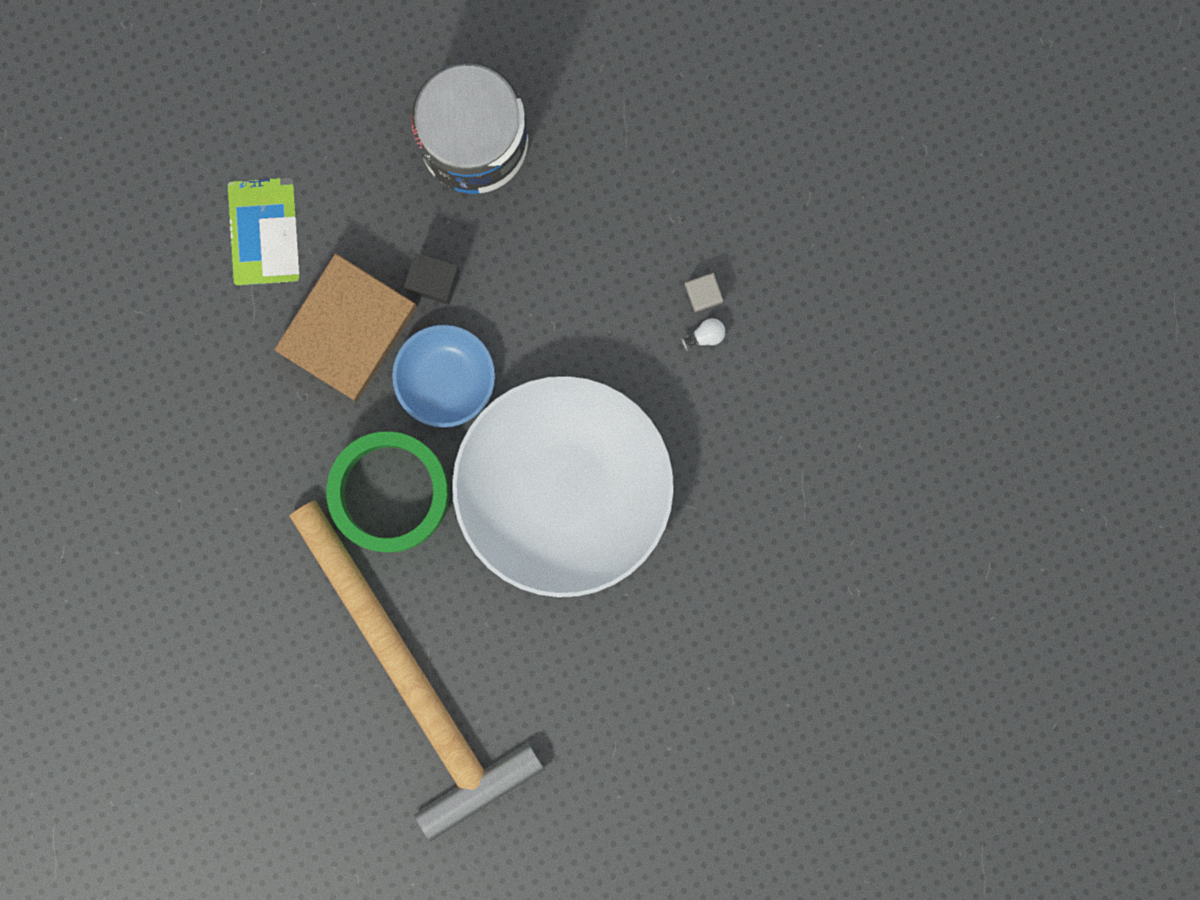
**Need depth of the card at (263, 231) from the camera. I need it in cm.**
268 centimeters or so.

**camera to the bowl at (562, 486) distance pls
I need it in cm.**
Depth: 267 centimeters.

**camera to the block at (704, 292) distance pls
I need it in cm.**
266 centimeters, roughly.

**what depth is the spot at (978, 423) at
I need it in cm.**
Depth: 268 centimeters.

**Camera-to-spot at (503, 164) range? I need it in cm.**
257 centimeters or so.

**Estimate the distance from the camera to the spot at (660, 441). I need it in cm.**
263 centimeters or so.

**What's the z-distance of the spot at (421, 434) from the camera? I need it in cm.**
Roughly 268 centimeters from the viewpoint.

